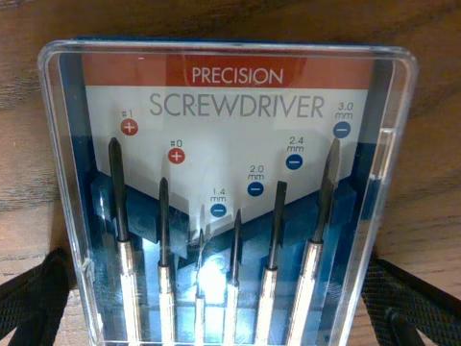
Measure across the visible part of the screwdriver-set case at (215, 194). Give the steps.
Actual size ≈ 7.8 cm
Endpoints: (59, 190), (384, 199)
Size in pixels = √((384 − 59)² + (199 − 190)²) = 325 px
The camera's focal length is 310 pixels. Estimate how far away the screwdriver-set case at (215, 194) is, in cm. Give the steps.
Depth = focal length × actual size ÷ size in pixels = 310 × 7.8 ÷ 325 = 7.4 cm
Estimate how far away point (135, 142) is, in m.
0.07
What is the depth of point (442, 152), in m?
0.08
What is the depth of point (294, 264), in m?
0.09
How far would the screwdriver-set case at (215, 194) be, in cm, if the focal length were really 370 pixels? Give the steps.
Depth = focal length × actual size ÷ size in pixels = 370 × 7.8 ÷ 325 = 8.9 cm
